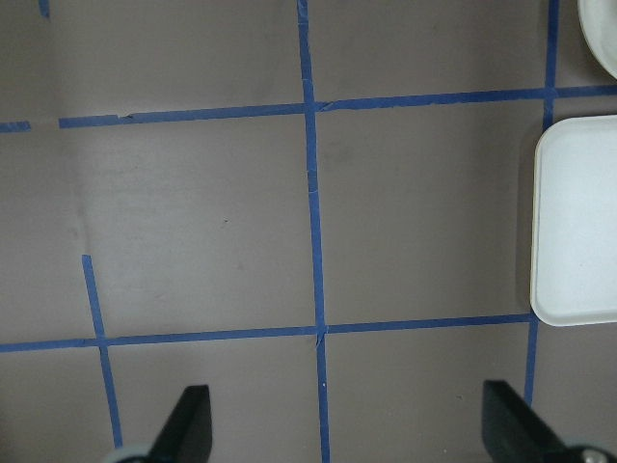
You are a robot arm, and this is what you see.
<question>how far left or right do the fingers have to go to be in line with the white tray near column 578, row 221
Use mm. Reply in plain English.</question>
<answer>For the fingers to line up with the white tray near column 578, row 221, the hand should shift 271 millimeters to the right.</answer>
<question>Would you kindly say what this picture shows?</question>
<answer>It shows a plain greyish-brown surface marked with a grid of blue tape, with white items at the right and dark gripper fingers at the bottom.</answer>
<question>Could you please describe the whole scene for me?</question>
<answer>A camera looks down on a flat greyish-brown surface divided by lines of blue tape. Two smooth white objects with rounded edges are partly in view on the right, one of them cut off at the top corner. Two dark gripper fingers reach in from the bottom edge, and the middle of the surface is empty.</answer>
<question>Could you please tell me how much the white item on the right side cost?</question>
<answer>The photo can't show its price.</answer>
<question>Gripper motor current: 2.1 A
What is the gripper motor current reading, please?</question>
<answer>2.1 A</answer>
